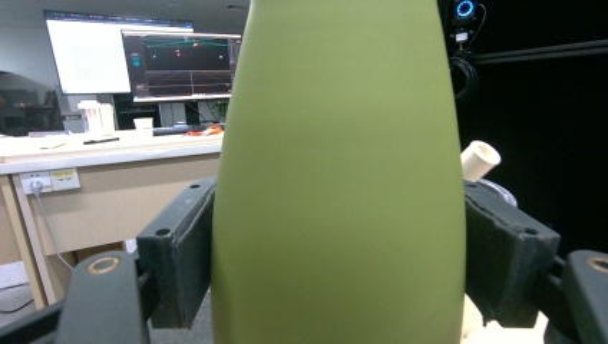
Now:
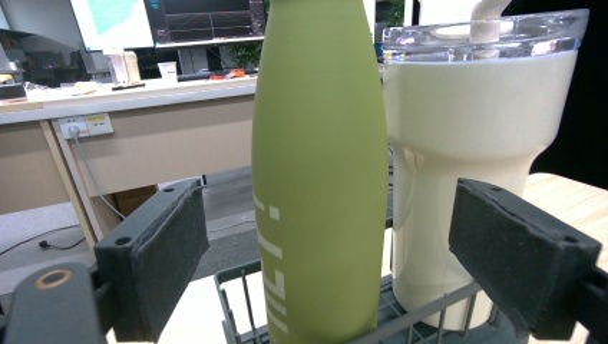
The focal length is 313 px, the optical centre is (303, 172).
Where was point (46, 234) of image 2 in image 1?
out of view
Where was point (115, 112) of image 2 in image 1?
[84, 167]
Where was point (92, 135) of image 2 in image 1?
[56, 190]
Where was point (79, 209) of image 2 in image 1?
[31, 268]
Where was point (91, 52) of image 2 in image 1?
[67, 95]
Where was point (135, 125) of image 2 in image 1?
[104, 180]
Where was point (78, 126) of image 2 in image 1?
[41, 181]
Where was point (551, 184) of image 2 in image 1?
hidden
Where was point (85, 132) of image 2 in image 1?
[48, 187]
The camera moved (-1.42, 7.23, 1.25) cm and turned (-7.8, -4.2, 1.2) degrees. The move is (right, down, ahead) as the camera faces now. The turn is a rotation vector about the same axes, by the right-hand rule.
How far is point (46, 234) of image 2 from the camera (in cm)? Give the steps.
Match in image 1: out of view, so can't triangulate
Depth ~ 170.5 cm
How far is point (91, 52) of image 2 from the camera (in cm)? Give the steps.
Match in image 1: (67, 95)
Lens distortion: small
With the camera's turn undone = (67, 95) rotated by (7.8, 4.2, -1.2) degrees = (90, 58)
Disparity in y = 58 - 52 = 6 px, too small to triangulate
Depth ~ 358.5 cm
